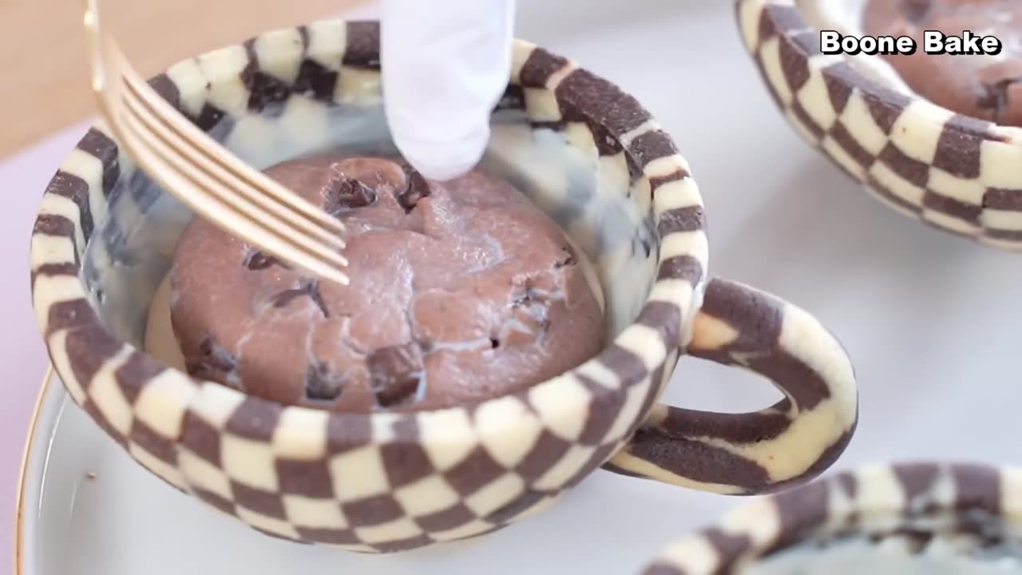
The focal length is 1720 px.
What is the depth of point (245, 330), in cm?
23.7
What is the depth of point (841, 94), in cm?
27.1
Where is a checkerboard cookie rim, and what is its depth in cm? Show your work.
Position in the image: (312, 436)
Opposite edges: (51, 344), (700, 283)
Size in pixels = √((700 − 51)² + (344 − 283)²) = 652 px
Real size ≈ 8.4 cm
Depth = focal length × real size / size in pixels = 1720 × 8.4 / 652 = 22.2 cm
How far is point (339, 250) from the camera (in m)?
0.24
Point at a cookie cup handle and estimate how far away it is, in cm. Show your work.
Position in the image: (766, 430)
Opposite edges: (670, 483), (827, 331)
Size in pixels = √((827 − 670)² + (483 − 331)²) = 219 px
Real size ≈ 3.0 cm
Depth = focal length × real size / size in pixels = 1720 × 3.0 / 219 = 23.6 cm
